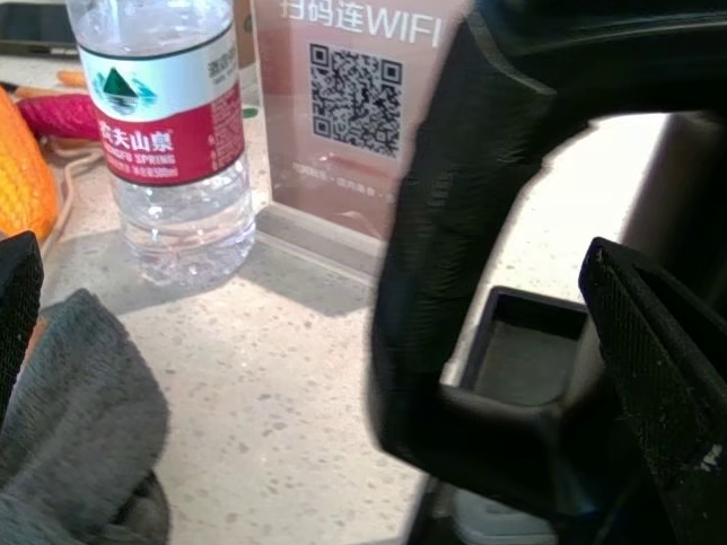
Answer this for the image: the spot at pixel [347, 383] closer to the camera than the spot at pixel [691, 388]? No.
What's the distance from my viewpoint to the spot at pixel [371, 500] in mm? 259 millimetres.
Hey, which is nearer the camera, the spot at pixel [113, 307] or the spot at pixel [593, 181]? The spot at pixel [113, 307].
i need the depth for the spot at pixel [282, 18]
Report lengths in mm. 311 millimetres.
Range to the spot at pixel [312, 210] in mm? 368 millimetres.
